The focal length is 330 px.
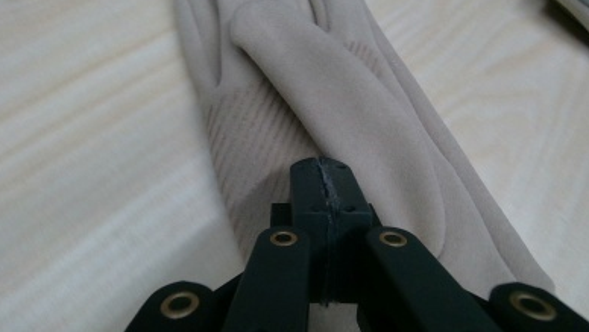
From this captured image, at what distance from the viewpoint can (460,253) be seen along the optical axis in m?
0.099

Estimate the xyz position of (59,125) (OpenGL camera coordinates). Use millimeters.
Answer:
(-85, 15, -116)

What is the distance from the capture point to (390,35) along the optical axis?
15.7 centimetres

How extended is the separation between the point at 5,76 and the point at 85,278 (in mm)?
84

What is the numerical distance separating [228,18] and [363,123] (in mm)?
70

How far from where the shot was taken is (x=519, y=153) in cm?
14.0

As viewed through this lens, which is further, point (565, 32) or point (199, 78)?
point (565, 32)

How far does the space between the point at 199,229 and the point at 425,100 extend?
0.348 ft

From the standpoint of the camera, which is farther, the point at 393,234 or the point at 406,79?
the point at 406,79

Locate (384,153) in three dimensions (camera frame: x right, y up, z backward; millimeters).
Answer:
(30, 4, -109)

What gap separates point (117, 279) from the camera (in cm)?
10.0

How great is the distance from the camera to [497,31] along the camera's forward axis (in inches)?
6.64

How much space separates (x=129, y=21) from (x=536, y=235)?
185 millimetres

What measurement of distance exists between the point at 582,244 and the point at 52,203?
19.1 cm

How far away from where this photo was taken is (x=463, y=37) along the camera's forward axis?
16.4 cm

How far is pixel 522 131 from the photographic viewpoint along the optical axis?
0.145 metres

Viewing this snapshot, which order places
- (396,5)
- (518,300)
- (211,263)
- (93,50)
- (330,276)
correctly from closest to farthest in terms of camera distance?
(518,300) → (330,276) → (211,263) → (93,50) → (396,5)

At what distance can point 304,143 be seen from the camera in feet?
0.370

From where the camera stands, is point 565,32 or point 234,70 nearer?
point 234,70

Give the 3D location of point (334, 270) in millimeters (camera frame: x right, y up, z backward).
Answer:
(10, -25, -78)

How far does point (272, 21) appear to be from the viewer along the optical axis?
0.127 metres

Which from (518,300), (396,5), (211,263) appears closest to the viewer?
(518,300)
